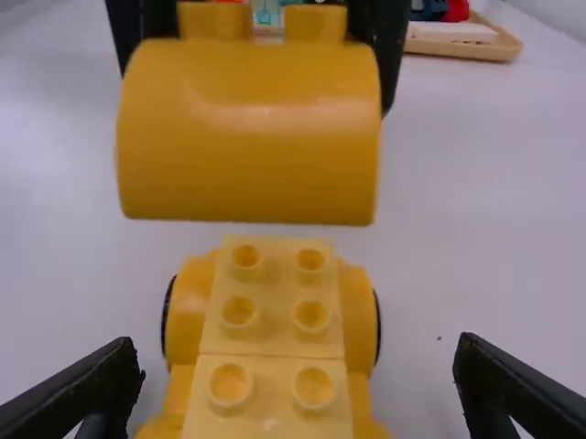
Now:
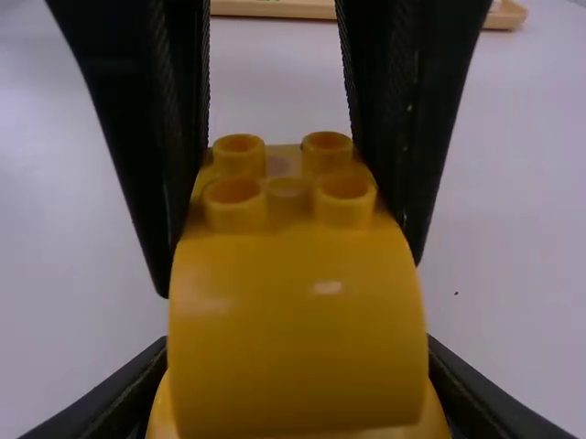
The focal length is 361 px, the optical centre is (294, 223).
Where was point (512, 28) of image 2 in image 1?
[507, 61]
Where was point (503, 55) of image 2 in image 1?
[495, 84]
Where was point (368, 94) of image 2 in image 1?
moved
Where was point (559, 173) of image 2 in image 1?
[544, 207]
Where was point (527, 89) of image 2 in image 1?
[517, 120]
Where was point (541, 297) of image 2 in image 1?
[521, 336]
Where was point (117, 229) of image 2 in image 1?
[105, 254]
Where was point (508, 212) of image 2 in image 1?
[493, 247]
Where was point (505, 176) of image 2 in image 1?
[492, 210]
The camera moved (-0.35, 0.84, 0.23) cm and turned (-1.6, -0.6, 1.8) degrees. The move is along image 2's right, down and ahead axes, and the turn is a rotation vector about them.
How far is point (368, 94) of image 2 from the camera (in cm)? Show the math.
Same point in image 1: it moved, so can't triangulate
Depth by eye ≈ 7.0 cm
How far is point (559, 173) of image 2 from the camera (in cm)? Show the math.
Same point in image 1: (544, 207)
Lens distortion: small
With the camera's turn undone = (544, 207) rotated by (1.6, 0.6, -1.8) degrees = (549, 189)
Parallax in y = 189 - 173 = 16 px
Pixels from centre = 189 - 223 = -34 px
Depth = (focal length × move down - pixels from centre × move ahead) / parallax = (361 × 0.84 - (-34) × 0.23) / 16 = (303.24 - (-7.82)) / 16 = 311.06 / 16 = 19.4 cm
